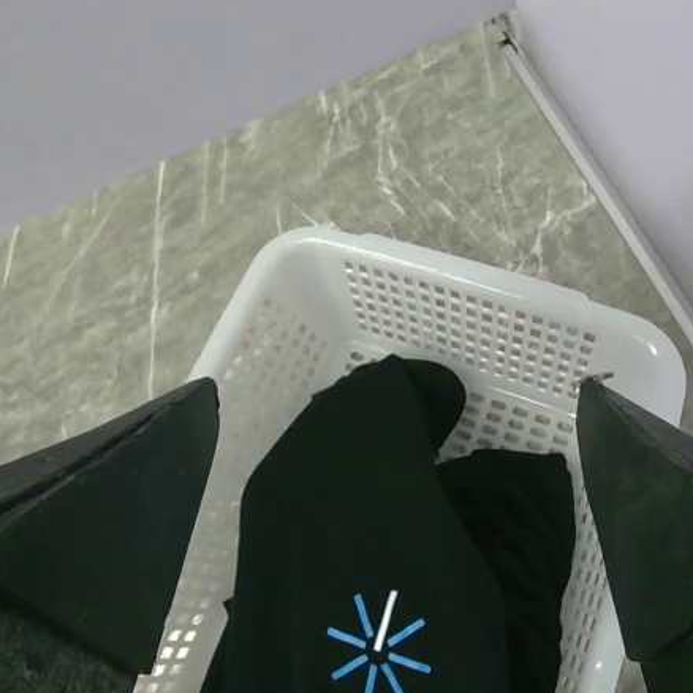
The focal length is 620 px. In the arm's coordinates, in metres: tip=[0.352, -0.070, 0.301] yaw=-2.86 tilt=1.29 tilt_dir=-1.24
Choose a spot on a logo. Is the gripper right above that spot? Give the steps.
Logo: at (377, 639)
Spot straight below the gripper: (484, 511)
Gap right in the picture ≈ -0.047 m
Gap up in the picture ≈ -0.066 m
Picture right, in the arm's axes = (cos(yaw), sin(yaw)) = (cos(-2.86), sin(-2.86)) = (-0.961, -0.278)
Picture up, in the arm's axes = (-sin(yaw), cos(yaw)) = (0.278, -0.961)
Move = gap right × picture right + gap up × picture up = -0.047 × (-0.961, -0.278) + (-0.066) × (0.278, -0.961) = (0.027, 0.076) m
Target = tip + move = (0.352, -0.070) + (0.027, 0.076) = (0.379, 0.006) m
Length of the move = √(0.027² + 0.076²) = 0.081 m
Lined up (within 0.02 m)? 0.081 ≥ 0.02, so no
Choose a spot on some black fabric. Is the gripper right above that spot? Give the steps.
Black fabric: at (510, 497)
Spot straight below the gripper: (484, 511)
Gap right in the picture ≈ 0.016 m
Gap up in the picture ≈ 0.009 m
Picture right, in the arm's axes = (cos(yaw), sin(yaw)) = (cos(-2.86), sin(-2.86)) = (-0.961, -0.278)
Picture up, in the arm's axes = (-sin(yaw), cos(yaw)) = (0.278, -0.961)
Move = gap right × picture right + gap up × picture up = 0.016 × (-0.961, -0.278) + 0.009 × (0.278, -0.961) = (-0.013, -0.013) m
Target = tip + move = (0.352, -0.070) + (-0.013, -0.013) = (0.339, -0.083) m
Length of the move = √((-0.013)² + (-0.013)²) = 0.018 m
Lined up (within 0.02 m)? 0.018 < 0.02, so yes
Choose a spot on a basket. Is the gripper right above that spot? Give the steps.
Basket: at (328, 299)
Spot straight below the gripper: (484, 511)
Gap right in the picture ≈ -0.100 m
Gap up in the picture ≈ 0.140 m
Picture right, in the arm's axes = (cos(yaw), sin(yaw)) = (cos(-2.86), sin(-2.86)) = (-0.961, -0.278)
Picture up, in the arm's axes = (-sin(yaw), cos(yaw)) = (0.278, -0.961)
Move = gap right × picture right + gap up × picture up = -0.100 × (-0.961, -0.278) + 0.140 × (0.278, -0.961) = (0.135, -0.107) m
Target = tip + move = (0.352, -0.070) + (0.135, -0.107) = (0.487, -0.177) m
Length of the move = √(0.135² + (-0.107)²) = 0.172 m
Lined up (within 0.02 m)? 0.172 ≥ 0.02, so no
